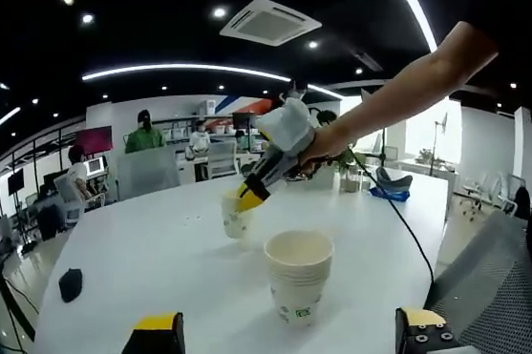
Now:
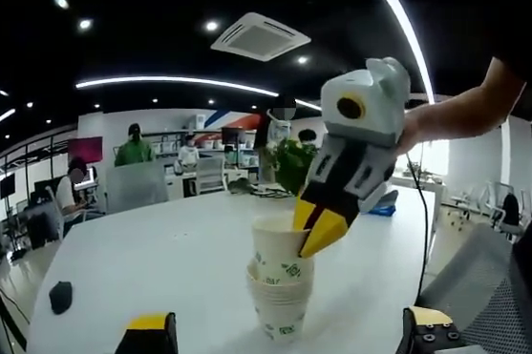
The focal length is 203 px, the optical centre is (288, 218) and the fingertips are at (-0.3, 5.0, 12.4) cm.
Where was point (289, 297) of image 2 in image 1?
[305, 278]
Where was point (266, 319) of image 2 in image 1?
[282, 301]
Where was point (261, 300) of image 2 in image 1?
[277, 280]
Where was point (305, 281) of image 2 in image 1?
[322, 262]
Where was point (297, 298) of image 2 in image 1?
[314, 279]
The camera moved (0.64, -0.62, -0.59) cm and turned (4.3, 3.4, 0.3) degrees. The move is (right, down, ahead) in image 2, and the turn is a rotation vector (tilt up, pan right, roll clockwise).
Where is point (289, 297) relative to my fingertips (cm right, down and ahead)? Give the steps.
Same point in image 1: (305, 278)
Lens distortion: small
With the camera's turn undone = (305, 278) rotated by (-4.3, -3.4, -0.3) degrees = (294, 295)
Parallax in x = 294 - 289 = 5 px, too small to triangulate
Estimated depth: about 18.9 cm
Right of the camera: about 0.0 cm
Down from the camera: about 7.8 cm
Offset = (right, down, depth) - fingertips = (0.0, 7.8, 18.9) - (-0.3, 5.0, 12.4) = (0.3, 2.8, 6.5) cm
Would closing now pinch that exact spot? no
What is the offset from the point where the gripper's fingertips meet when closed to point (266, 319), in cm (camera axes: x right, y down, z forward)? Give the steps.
Same point in image 1: (282, 301)
Lens distortion: small
With the camera's turn undone = (282, 301) rotated by (-4.3, -3.4, -0.3) degrees = (270, 320)
Parallax in x = 270 - 266 = 4 px, too small to triangulate
Estimated depth: about 20.6 cm
Right of the camera: about -2.5 cm
Down from the camera: about 11.2 cm
Offset = (right, down, depth) - fingertips = (-2.5, 11.2, 20.6) - (-0.3, 5.0, 12.4) = (-2.2, 6.2, 8.2) cm
Would closing now pinch that exact spot? no
